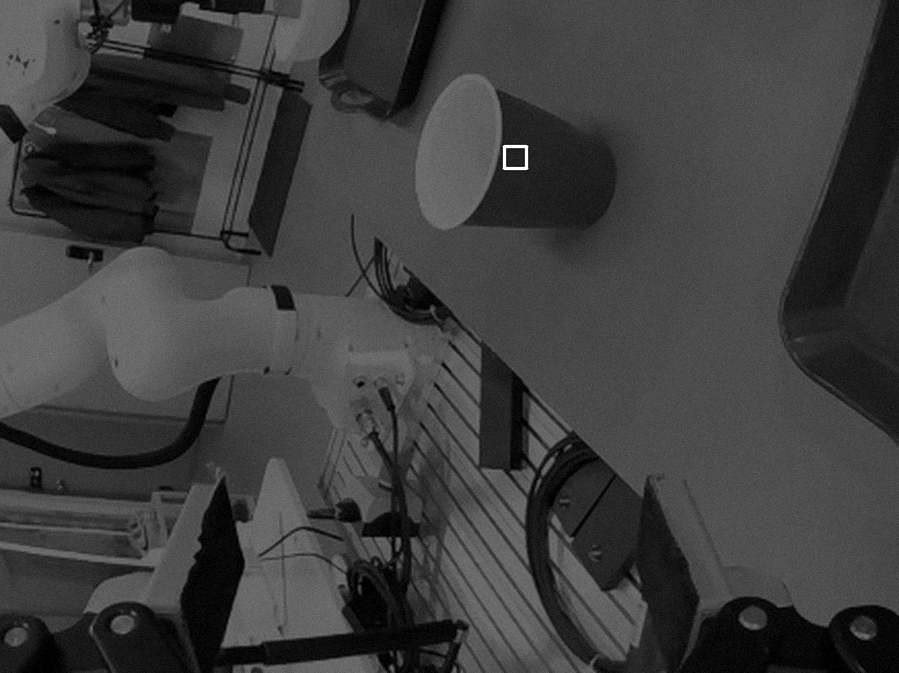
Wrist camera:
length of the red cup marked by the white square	130 millimetres.
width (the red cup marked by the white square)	81 millimetres.
